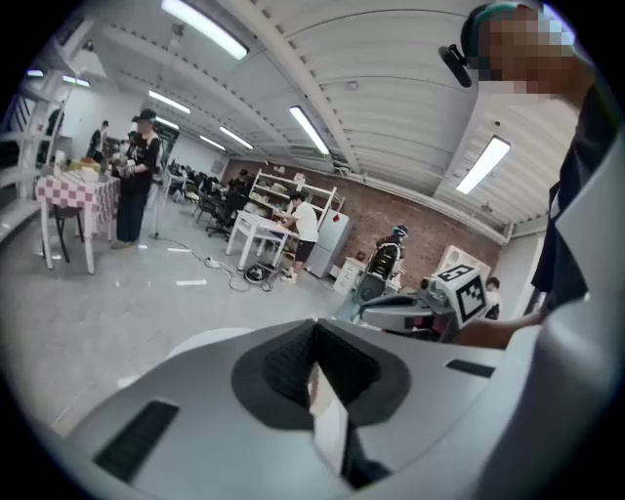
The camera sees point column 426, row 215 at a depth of 2.6 metres.
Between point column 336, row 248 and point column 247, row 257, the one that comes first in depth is point column 247, row 257.
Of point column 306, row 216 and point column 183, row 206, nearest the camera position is point column 306, row 216.
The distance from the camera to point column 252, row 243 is 3.4 metres.
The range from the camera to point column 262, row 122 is 2.6 metres.
